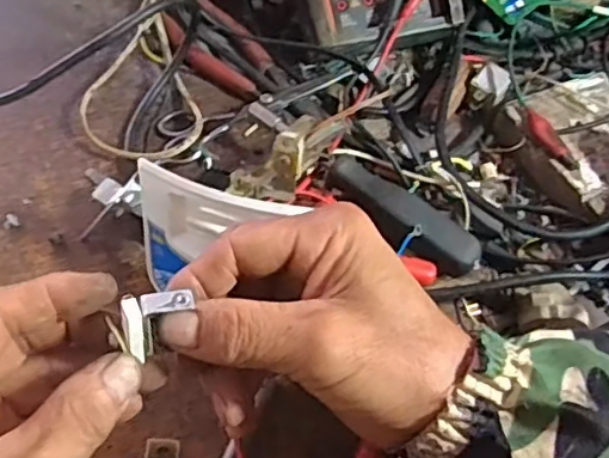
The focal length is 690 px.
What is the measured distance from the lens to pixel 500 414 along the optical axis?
0.827 ft

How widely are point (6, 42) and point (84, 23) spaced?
0.187 ft

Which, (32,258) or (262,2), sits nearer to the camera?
(32,258)

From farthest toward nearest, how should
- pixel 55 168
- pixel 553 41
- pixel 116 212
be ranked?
pixel 553 41, pixel 55 168, pixel 116 212

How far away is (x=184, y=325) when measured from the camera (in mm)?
255

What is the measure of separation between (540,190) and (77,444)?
34.0cm

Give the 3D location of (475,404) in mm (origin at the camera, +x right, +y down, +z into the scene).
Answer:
(62, 64, 250)

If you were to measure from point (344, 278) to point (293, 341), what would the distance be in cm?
3.2

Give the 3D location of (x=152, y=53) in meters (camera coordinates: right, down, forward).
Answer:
(-0.110, -0.127, 0.497)

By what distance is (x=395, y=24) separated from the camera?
1.539 feet

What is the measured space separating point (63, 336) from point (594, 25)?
1.496ft

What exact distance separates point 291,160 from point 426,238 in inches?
3.80

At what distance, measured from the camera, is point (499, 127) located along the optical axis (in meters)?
0.475

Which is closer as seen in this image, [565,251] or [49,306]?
[49,306]

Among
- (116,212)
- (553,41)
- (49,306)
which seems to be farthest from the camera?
(553,41)

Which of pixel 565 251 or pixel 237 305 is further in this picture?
pixel 565 251

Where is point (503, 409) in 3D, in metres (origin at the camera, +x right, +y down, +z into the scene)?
(0.072, 0.065, 0.249)

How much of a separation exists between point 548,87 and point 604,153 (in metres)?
0.073

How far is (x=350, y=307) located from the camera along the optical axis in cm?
25.3

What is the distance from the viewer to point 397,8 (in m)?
0.473

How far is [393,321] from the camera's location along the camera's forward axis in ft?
0.833

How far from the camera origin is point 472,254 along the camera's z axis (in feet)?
1.280

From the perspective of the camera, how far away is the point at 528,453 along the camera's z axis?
239 mm
